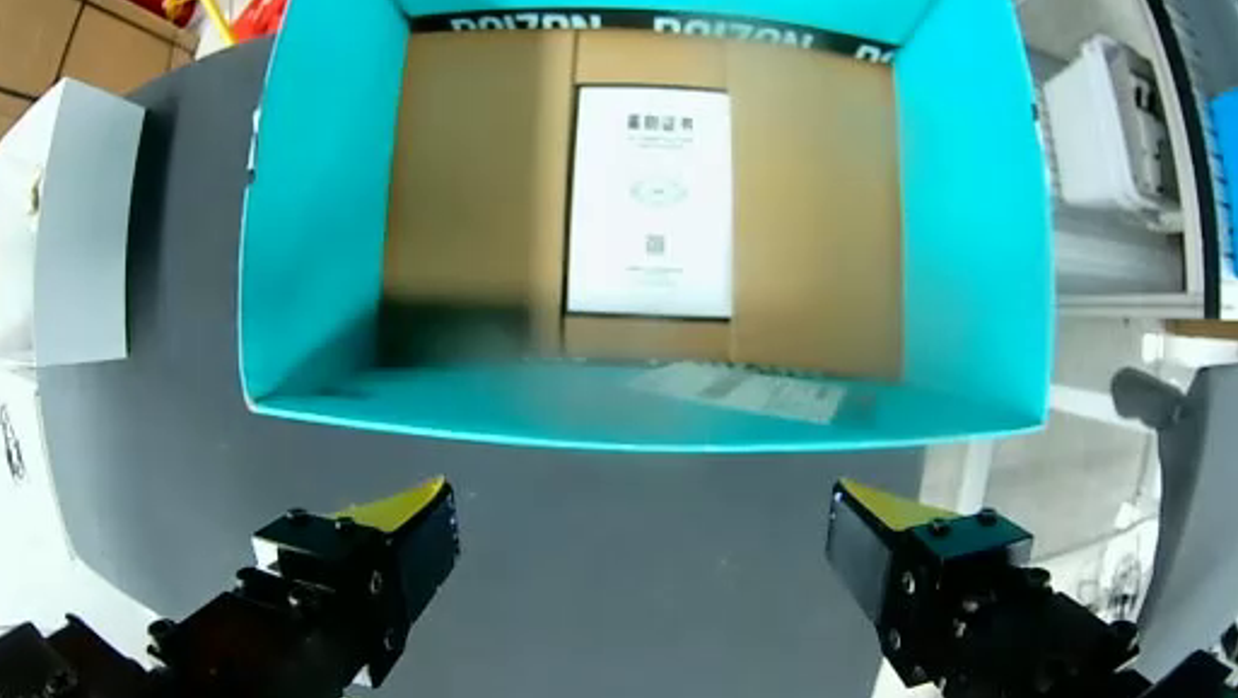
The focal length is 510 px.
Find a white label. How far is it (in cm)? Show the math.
Pixel: (652, 245)
Edge pixels: (573, 199), (729, 204)
Size in pixels = sqrt((729 - 573)^2 + (204 - 199)^2) = 156 px
Actual size ≈ 10.9 cm
Depth = focal length * actual size / size in pixels = 510 * 10.9 / 156 = 35.6 cm
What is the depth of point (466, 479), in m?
0.35
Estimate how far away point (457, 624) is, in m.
0.35
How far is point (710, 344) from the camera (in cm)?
34.6
